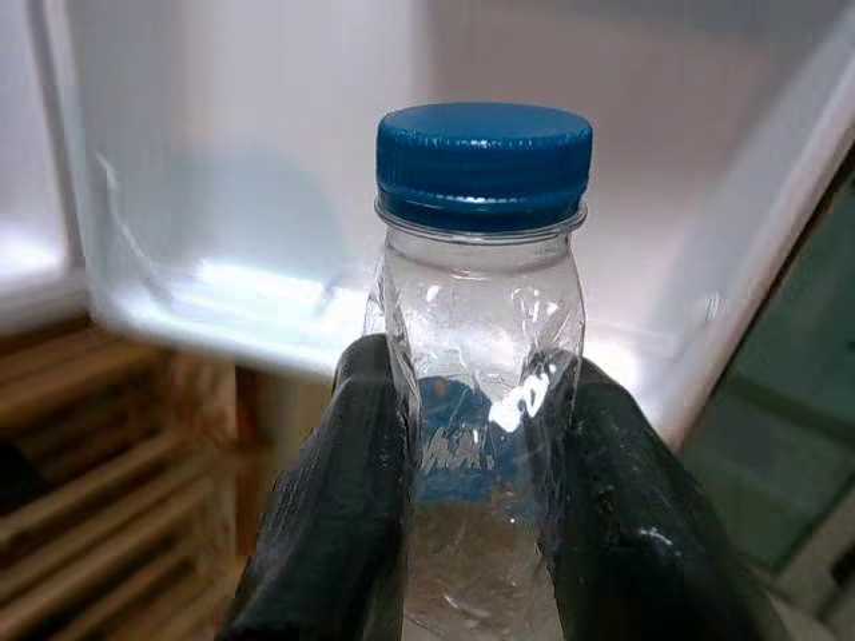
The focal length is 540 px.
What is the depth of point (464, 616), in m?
0.09
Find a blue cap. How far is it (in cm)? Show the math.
Position in the image: (488, 167)
Opposite edges: (377, 167), (588, 167)
Span in the image = 588 - 377 = 211 px
Physical span ≈ 2.7 cm
Distance = focal length · physical span / span in the image = 540 · 2.7 / 211 = 6.9 cm
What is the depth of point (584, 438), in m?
0.07
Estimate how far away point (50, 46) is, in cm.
25.0
